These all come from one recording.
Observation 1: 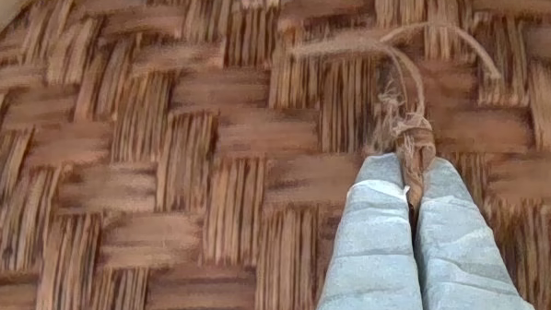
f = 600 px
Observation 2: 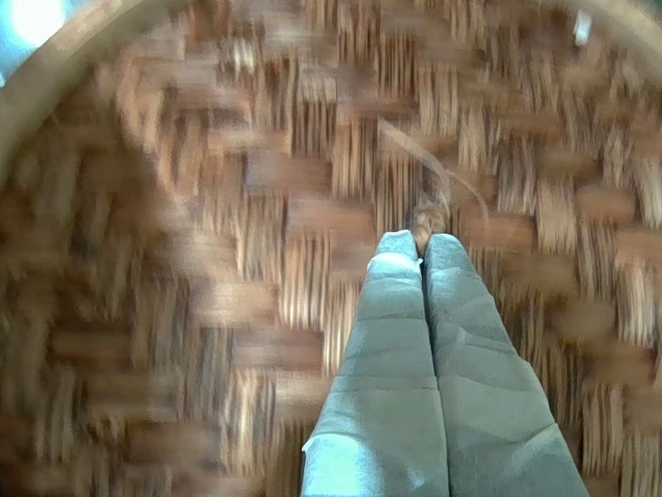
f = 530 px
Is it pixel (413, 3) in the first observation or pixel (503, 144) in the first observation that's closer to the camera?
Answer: pixel (503, 144) in the first observation
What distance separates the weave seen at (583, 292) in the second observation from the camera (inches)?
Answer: 6.2 inches
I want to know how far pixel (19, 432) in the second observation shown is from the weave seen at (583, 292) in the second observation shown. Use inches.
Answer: 6.6 inches
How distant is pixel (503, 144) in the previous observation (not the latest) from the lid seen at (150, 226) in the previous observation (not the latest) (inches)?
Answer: 3.4 inches
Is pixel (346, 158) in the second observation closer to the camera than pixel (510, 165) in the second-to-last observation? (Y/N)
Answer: N
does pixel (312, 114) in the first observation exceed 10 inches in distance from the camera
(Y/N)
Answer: N
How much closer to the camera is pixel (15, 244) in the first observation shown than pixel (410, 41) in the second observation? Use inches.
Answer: 1.1 inches
